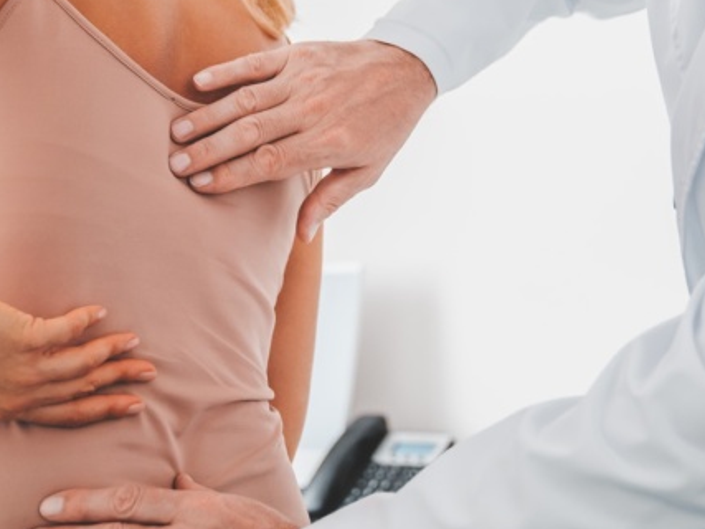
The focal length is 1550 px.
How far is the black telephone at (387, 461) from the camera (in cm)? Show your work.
Edge pixels: (313, 521), (418, 432)
Actual span across the view ≈ 22.7 cm
Span in the image = √((418 − 313)² + (521 − 432)²) = 138 px
Depth = focal length × actual span ÷ span in the image = 1550 × 22.7 ÷ 138 = 255.0 cm
